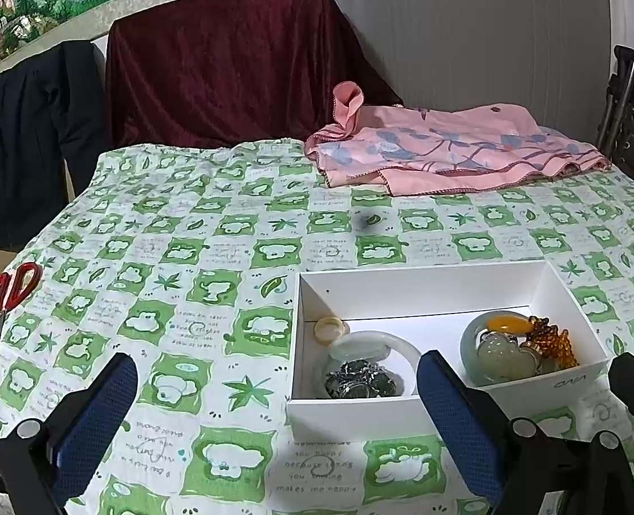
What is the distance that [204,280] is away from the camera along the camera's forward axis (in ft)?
0.938

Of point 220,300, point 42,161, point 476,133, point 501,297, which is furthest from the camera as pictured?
point 42,161

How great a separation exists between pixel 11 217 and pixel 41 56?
0.420 meters

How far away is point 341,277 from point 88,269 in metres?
0.270

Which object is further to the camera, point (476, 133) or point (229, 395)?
point (476, 133)

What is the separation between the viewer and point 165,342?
22.9cm

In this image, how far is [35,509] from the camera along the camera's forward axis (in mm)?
31

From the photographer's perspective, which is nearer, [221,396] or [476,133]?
[221,396]

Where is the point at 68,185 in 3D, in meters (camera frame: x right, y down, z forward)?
(-0.607, -0.180, 0.687)

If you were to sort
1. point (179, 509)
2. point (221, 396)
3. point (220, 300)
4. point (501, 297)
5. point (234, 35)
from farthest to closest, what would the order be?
point (234, 35)
point (220, 300)
point (501, 297)
point (221, 396)
point (179, 509)

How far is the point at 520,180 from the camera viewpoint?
0.398 meters

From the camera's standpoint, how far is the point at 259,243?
328mm

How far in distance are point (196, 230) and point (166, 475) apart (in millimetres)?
260

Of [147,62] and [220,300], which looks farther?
[147,62]

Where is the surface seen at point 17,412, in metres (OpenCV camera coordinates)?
(-0.214, 0.116, 0.165)

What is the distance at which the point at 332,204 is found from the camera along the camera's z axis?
1.248ft

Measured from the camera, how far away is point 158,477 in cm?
14.8

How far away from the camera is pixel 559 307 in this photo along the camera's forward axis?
198 millimetres

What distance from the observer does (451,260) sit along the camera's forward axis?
0.968 ft

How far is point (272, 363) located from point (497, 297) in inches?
6.58

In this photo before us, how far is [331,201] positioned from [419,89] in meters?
0.508

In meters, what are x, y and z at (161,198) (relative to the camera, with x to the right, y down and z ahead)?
(-0.206, -0.079, 0.429)

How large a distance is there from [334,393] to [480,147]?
1.373 feet
